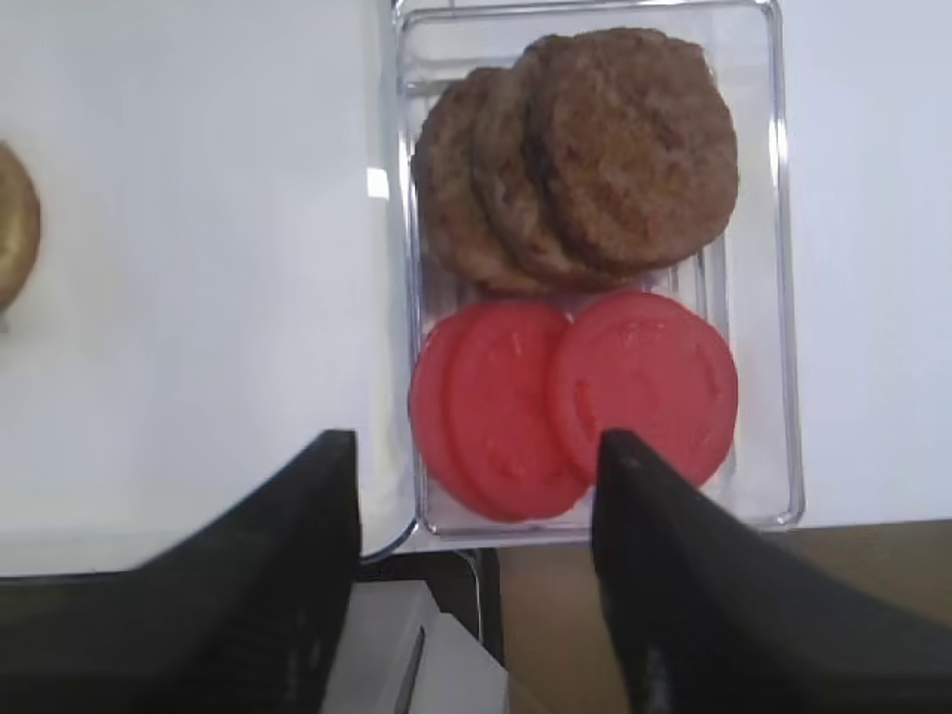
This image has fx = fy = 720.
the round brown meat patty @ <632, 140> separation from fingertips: 6.7 inches.
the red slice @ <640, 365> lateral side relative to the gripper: Right.
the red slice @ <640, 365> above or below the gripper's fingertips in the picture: Above.
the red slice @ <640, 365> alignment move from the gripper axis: Right by 2.5 inches, down by 1.8 inches.
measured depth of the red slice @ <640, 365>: 10.9 inches.
